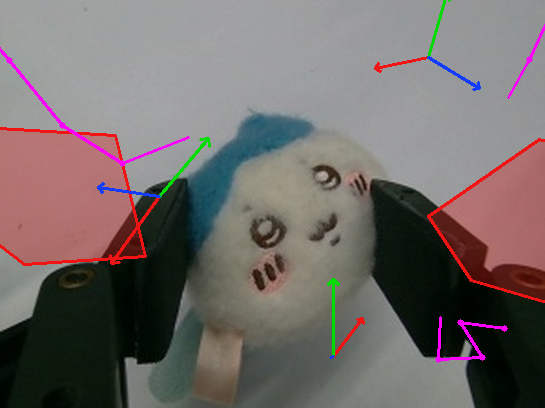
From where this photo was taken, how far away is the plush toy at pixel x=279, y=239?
8.4 centimetres.
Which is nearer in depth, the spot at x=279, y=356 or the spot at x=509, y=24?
The spot at x=279, y=356.
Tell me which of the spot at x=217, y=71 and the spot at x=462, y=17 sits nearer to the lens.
The spot at x=217, y=71.
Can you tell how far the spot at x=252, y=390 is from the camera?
12.9 centimetres.
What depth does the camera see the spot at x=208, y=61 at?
19.7 centimetres.
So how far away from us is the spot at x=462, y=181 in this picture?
18.2 centimetres.
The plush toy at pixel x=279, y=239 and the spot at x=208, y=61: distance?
14.2 centimetres.
